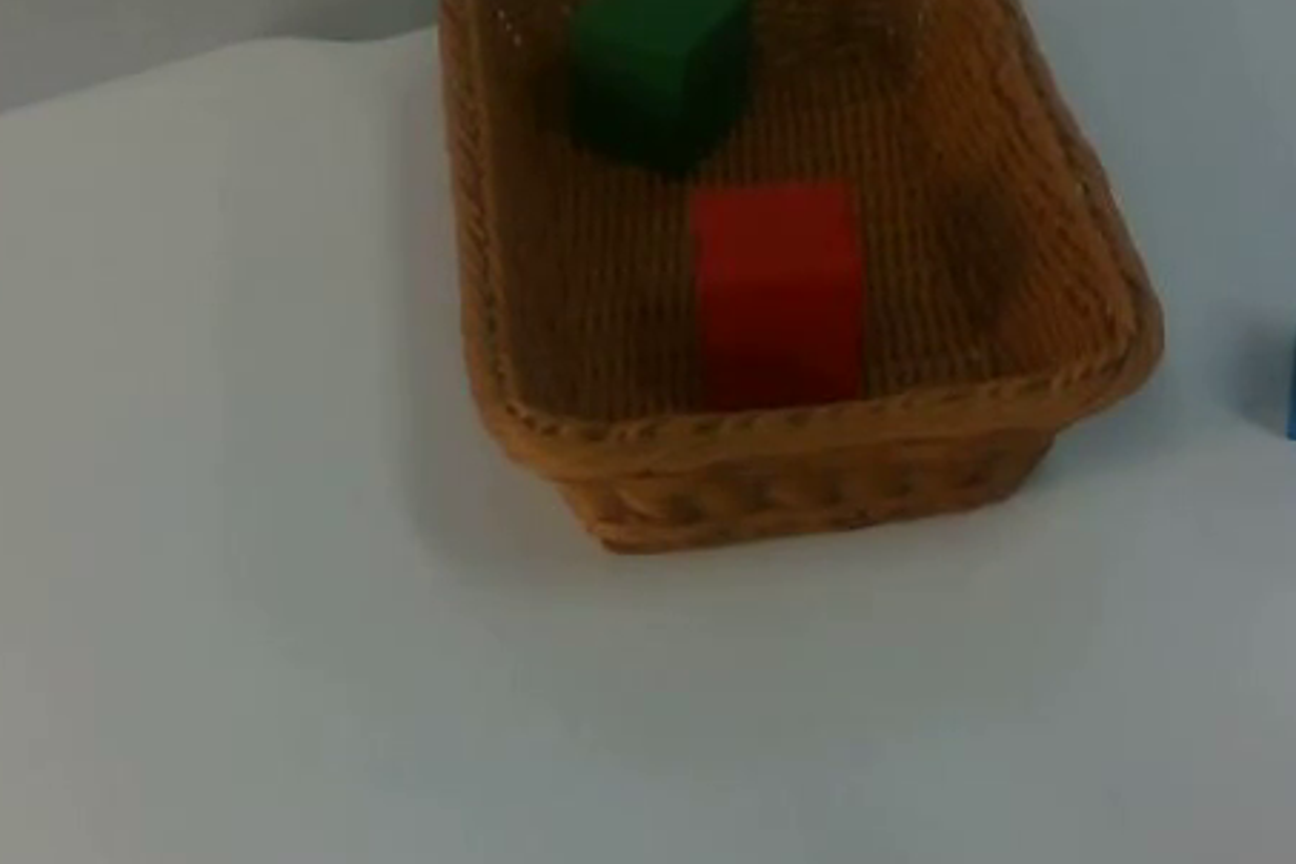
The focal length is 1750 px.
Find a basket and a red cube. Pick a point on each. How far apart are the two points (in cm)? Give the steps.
Basket: pixel (1102, 284), depth ≈ 50.5 cm
Red cube: pixel (776, 284), depth ≈ 51.8 cm
Gap in the image plane ≈ 9.2 cm
Depth gap = 51.8 - 50.5 = 1.3 cm
Distance = sqrt(gap in the image plane^2 + depth gap^2) = sqrt(9.2^2 + 1.3^2) = 9.3 cm
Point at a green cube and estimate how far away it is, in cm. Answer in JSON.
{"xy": [662, 50], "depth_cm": 60.1}
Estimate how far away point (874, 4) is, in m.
0.667
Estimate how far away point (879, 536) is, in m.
0.536
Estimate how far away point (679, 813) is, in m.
0.475
